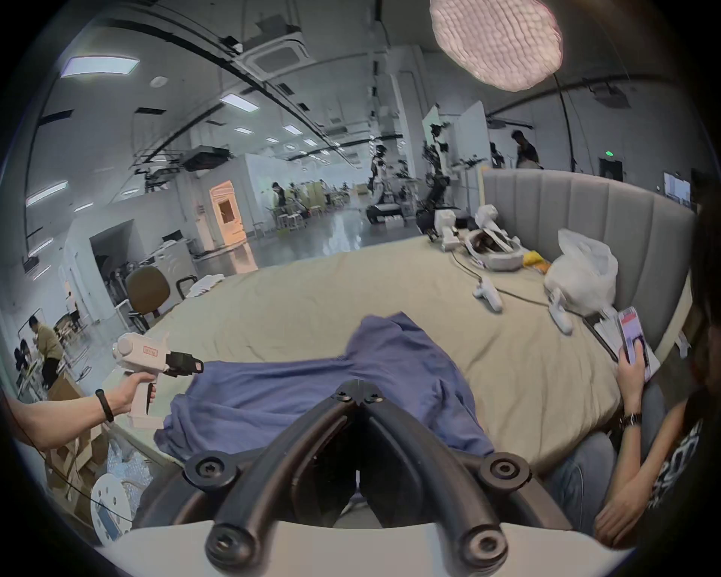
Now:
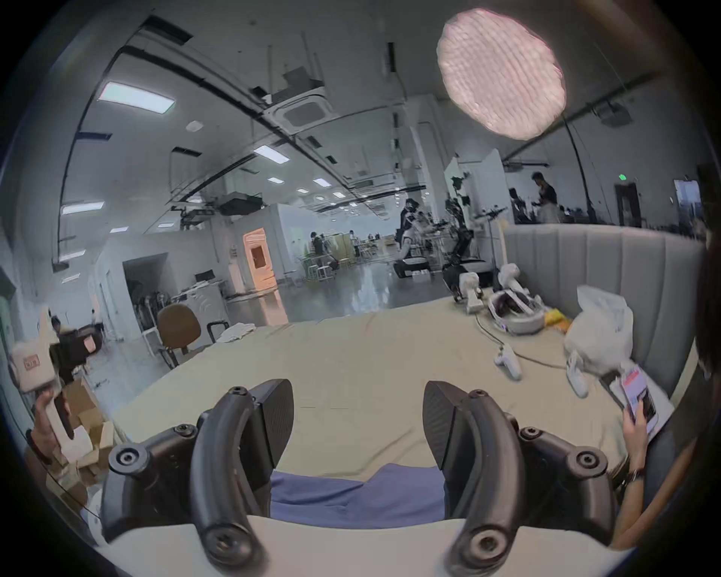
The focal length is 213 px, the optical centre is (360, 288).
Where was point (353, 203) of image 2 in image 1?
[325, 151]
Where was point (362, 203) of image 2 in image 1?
[335, 151]
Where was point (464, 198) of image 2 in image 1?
[442, 145]
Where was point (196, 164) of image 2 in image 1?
[159, 122]
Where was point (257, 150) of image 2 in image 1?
[225, 99]
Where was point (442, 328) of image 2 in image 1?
[417, 264]
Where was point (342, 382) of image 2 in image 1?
[313, 318]
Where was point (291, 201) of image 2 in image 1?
[260, 151]
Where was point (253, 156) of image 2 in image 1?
[220, 106]
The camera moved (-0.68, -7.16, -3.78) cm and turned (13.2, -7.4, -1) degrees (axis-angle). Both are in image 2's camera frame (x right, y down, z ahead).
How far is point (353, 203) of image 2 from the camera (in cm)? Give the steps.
In image 1: (325, 151)
Lens distortion: too large to triangulate
Depth: about 743.3 cm
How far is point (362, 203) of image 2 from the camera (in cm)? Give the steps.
In image 1: (335, 151)
Lens distortion: too large to triangulate
Depth: about 738.5 cm
